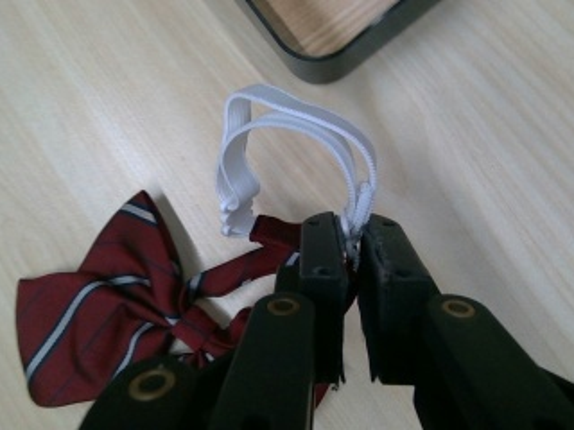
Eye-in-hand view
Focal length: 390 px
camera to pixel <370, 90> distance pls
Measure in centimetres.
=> 18.0cm
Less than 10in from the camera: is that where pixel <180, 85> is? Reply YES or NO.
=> YES
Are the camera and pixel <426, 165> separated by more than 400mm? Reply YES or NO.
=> NO
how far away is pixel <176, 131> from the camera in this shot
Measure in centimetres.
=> 19.2cm
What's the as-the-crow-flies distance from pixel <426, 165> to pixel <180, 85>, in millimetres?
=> 124mm
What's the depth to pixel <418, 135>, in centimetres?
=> 17.7cm
